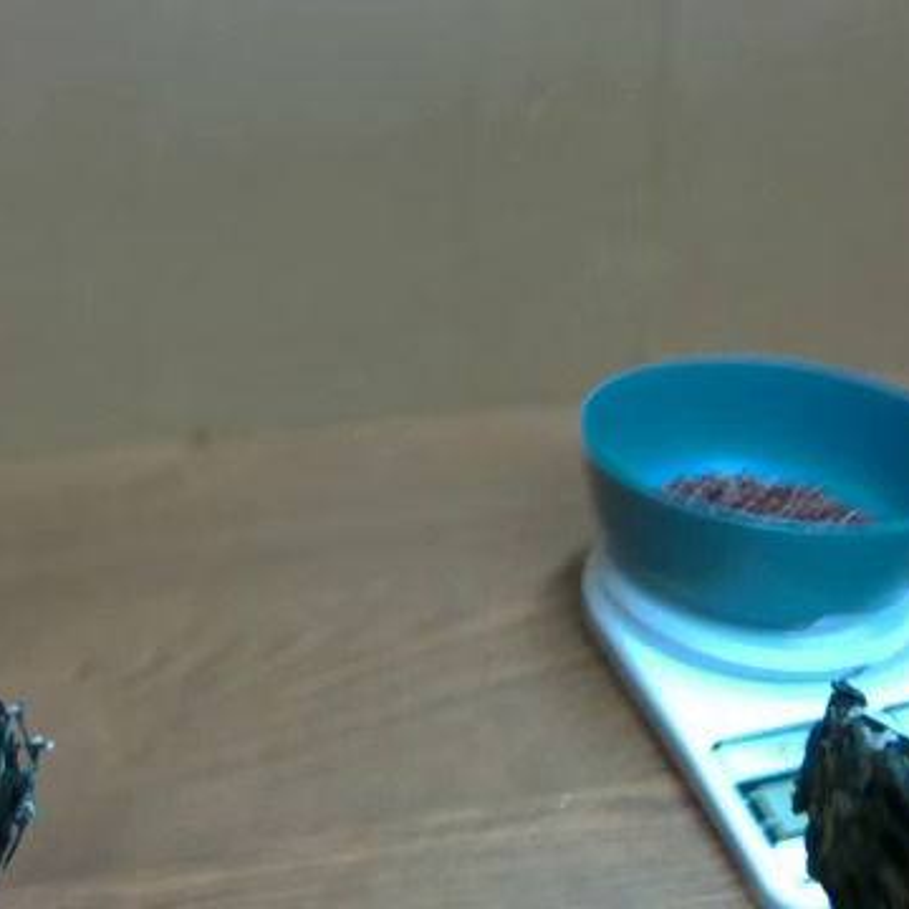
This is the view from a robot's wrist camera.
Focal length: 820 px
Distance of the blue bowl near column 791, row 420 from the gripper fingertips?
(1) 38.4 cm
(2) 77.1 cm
(1)
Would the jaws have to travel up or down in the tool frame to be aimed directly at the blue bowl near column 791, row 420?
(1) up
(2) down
(2)
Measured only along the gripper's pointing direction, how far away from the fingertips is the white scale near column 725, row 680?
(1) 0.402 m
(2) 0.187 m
(2)
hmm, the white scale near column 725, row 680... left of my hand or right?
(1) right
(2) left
(1)
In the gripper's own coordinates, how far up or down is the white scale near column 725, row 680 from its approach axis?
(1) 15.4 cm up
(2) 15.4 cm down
(2)
